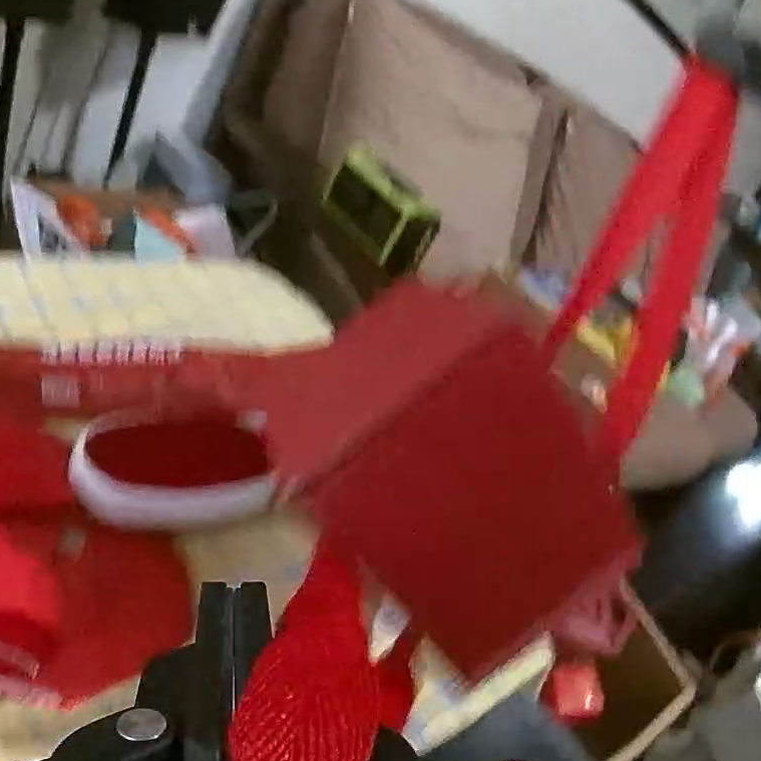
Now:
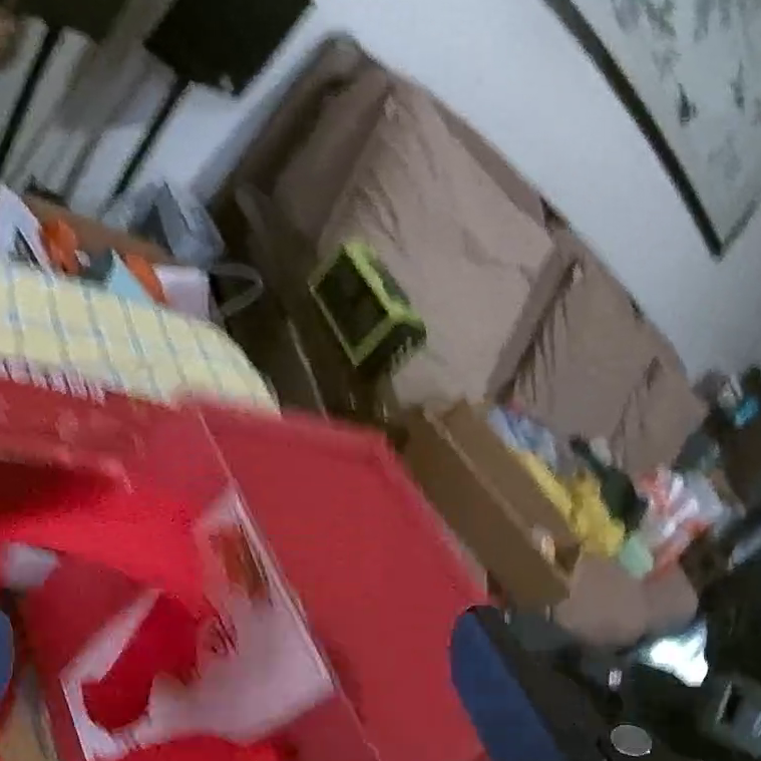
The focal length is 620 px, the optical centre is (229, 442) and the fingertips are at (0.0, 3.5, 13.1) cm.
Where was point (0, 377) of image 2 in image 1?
[87, 361]
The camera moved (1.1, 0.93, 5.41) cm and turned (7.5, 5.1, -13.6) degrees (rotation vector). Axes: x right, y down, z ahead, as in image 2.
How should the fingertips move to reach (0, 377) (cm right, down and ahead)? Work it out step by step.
Same point in image 1: (87, 361)
Lens distortion: too large to triangulate
Depth: about 30.3 cm
Right of the camera: about -11.8 cm
Down from the camera: about -3.4 cm
From the fingertips = (right, down, depth) - fingertips = (-11.8, -3.4, 30.3) - (0.0, 3.5, 13.1) = (-11.8, -6.9, 17.2) cm
Is that point where the fingertips would close? no
